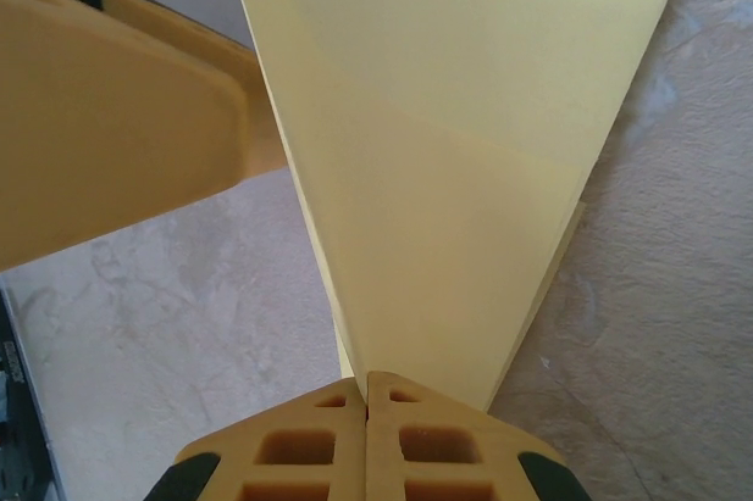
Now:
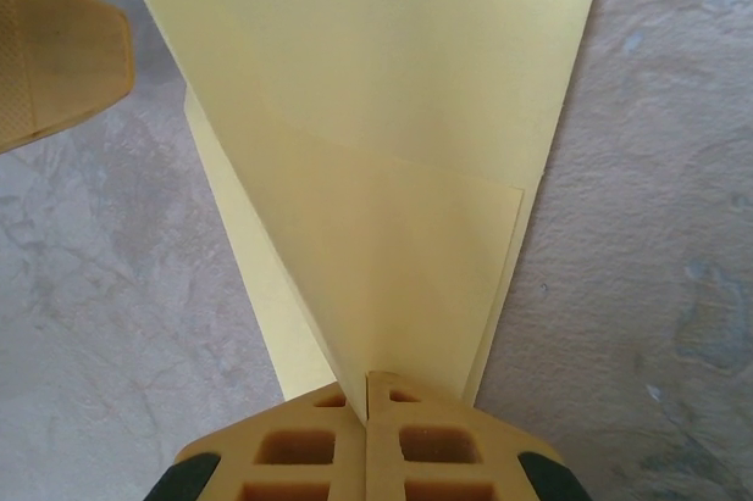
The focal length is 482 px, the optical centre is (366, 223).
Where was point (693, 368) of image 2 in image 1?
[568, 343]
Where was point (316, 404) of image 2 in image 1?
on the gripper
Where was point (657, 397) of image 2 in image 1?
[547, 366]
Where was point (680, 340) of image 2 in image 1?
[559, 324]
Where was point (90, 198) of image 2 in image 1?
[164, 240]
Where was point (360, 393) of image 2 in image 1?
moved
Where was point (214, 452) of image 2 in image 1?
on the gripper
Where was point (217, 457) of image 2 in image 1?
on the gripper
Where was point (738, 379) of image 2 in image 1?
[594, 348]
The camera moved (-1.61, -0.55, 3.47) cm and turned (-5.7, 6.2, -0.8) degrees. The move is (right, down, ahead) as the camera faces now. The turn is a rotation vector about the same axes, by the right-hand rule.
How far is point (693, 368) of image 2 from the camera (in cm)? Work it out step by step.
Same point in image 1: (568, 343)
Lens distortion: small
Without the rotation = (568, 343) rotated by (5.7, -6.2, 0.8) degrees = (505, 292)
Shift in x = 505 − 693 = -188 px
Pixels from centre = 505 − 366 = 139 px
Depth = (focal length × move right − pixels from centre × move ahead) / shift = (482 × (-1.61) − 139 × 3.47) / (-188) = (-776.02 − 482.33) / (-188) = -1258.35 / (-188) = 6.7 cm
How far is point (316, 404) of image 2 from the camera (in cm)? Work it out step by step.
Same point in image 1: it moves with the camera, so can't triangulate
Estimated depth ≈ 7.8 cm
